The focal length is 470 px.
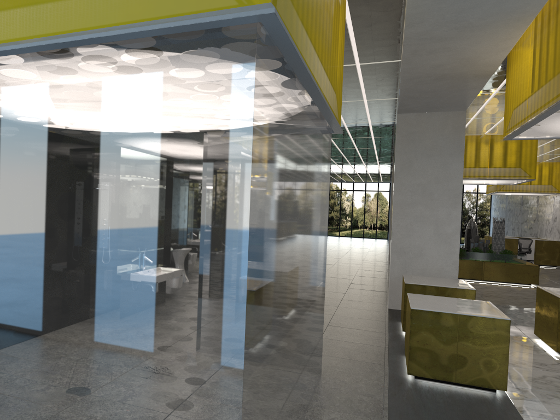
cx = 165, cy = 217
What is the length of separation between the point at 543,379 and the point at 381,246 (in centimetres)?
3230

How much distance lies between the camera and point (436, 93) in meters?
10.5

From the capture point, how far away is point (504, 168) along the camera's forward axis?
59.8 feet

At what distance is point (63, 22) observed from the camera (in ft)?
12.3

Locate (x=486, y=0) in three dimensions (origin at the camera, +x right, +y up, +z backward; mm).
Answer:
(4078, 2753, -5926)

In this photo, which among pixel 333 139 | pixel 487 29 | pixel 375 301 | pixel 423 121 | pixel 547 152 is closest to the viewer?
pixel 487 29

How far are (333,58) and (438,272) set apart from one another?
8.69m

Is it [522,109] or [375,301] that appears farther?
[375,301]

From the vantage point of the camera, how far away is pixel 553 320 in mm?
9144

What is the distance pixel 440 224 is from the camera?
12356 mm

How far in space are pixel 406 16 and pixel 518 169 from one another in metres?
15.5

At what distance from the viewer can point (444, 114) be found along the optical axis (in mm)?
12298

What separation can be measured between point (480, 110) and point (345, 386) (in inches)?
469

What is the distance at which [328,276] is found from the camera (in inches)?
744

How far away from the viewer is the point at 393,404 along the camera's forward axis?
251 inches

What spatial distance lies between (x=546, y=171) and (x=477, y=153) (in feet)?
39.0

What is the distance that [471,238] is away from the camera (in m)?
22.0

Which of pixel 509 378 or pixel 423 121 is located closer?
pixel 509 378

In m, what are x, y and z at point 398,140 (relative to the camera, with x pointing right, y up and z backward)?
(6.35, 2.10, -12.77)

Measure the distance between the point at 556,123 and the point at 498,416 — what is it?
4.70m

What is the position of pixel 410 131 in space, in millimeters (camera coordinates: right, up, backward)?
(6624, 2317, -12635)

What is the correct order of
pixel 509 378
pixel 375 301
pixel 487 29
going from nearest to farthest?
pixel 487 29, pixel 509 378, pixel 375 301

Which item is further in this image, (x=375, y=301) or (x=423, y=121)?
(x=375, y=301)
